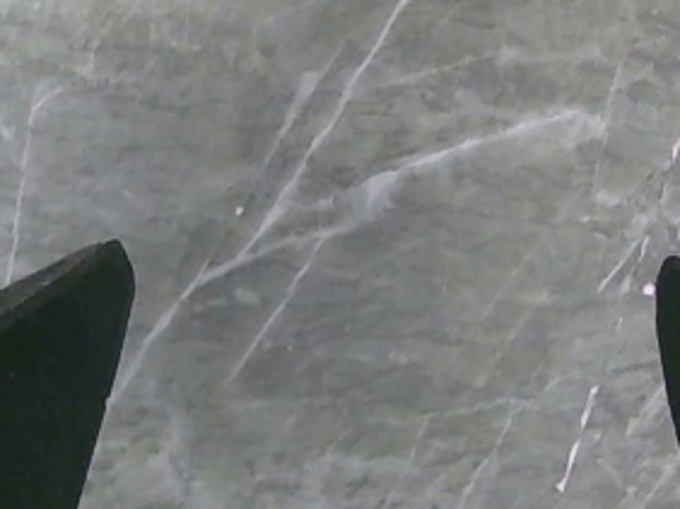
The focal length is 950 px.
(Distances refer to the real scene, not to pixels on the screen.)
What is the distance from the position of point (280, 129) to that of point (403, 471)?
0.135 metres

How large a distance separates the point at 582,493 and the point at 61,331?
11.65 inches

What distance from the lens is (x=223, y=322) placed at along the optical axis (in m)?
0.321

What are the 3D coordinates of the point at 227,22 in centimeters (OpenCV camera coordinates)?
(-3.5, -7.3, 29.7)

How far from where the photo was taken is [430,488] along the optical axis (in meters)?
0.359

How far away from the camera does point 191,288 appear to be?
31.5cm

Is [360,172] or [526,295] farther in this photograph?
[526,295]

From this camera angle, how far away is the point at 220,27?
297mm

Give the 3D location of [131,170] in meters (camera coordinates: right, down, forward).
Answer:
(-0.065, -0.027, 0.300)

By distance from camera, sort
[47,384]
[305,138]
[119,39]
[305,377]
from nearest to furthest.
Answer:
[47,384], [119,39], [305,138], [305,377]

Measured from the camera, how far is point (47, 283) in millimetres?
129

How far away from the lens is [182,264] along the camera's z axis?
31.2 centimetres

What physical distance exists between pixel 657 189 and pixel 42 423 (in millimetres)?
284

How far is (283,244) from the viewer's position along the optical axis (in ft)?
1.050

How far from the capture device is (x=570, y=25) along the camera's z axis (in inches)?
12.94

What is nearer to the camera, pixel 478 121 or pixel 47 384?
pixel 47 384

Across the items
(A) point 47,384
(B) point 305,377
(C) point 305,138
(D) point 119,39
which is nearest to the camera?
(A) point 47,384

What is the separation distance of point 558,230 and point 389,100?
3.28 inches

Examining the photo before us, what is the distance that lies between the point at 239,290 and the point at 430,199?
7.2 cm

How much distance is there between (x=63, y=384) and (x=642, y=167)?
0.893ft

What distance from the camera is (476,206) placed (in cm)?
33.6

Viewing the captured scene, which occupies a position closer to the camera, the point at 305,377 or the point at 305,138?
the point at 305,138

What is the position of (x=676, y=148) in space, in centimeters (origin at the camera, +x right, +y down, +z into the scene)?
(13.0, -4.1, 35.3)
